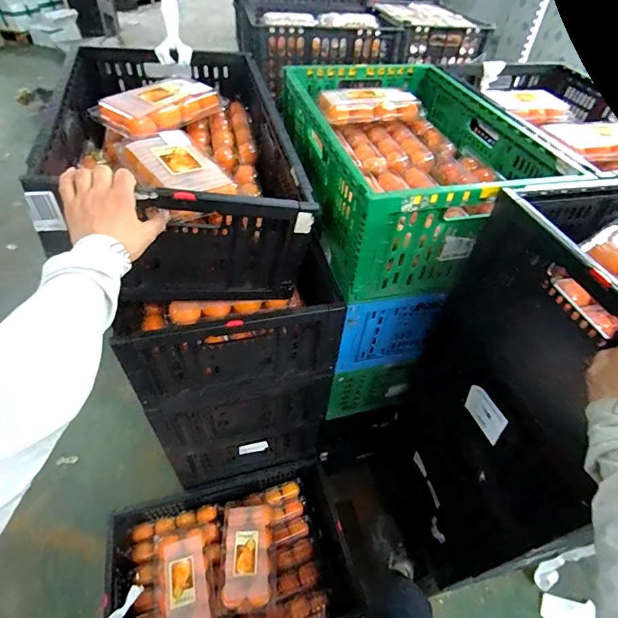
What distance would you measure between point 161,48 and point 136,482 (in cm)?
135.3

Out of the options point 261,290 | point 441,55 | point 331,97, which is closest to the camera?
point 261,290

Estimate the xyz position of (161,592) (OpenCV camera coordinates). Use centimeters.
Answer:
(-34.3, 66.2, 89.6)

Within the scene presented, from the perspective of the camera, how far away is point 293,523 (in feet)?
3.343

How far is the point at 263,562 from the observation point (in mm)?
921

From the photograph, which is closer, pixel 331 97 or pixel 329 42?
pixel 331 97

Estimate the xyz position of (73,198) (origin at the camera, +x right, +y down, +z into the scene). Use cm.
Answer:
(-27.9, -13.1, 45.6)

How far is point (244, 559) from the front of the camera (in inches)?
36.03

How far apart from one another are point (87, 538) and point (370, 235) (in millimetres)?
1348

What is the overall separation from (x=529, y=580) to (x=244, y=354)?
107.4 centimetres

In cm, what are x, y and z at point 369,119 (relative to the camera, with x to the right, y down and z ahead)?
(13.4, -42.1, 85.5)

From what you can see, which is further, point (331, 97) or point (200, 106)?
point (331, 97)

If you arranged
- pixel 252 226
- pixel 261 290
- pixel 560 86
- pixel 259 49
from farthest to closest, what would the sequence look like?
pixel 259 49 > pixel 560 86 > pixel 261 290 > pixel 252 226

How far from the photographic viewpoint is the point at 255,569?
0.904 meters

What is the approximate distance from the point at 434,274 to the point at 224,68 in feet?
2.167

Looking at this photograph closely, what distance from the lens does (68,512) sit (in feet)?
4.210

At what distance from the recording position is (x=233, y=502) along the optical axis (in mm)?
1050

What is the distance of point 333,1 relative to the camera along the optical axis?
1265mm

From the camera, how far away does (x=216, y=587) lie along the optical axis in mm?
911

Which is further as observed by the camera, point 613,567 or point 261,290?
point 261,290

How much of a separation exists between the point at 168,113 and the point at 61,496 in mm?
1280

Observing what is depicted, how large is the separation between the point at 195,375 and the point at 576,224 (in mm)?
692

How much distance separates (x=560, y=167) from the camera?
24.68 inches
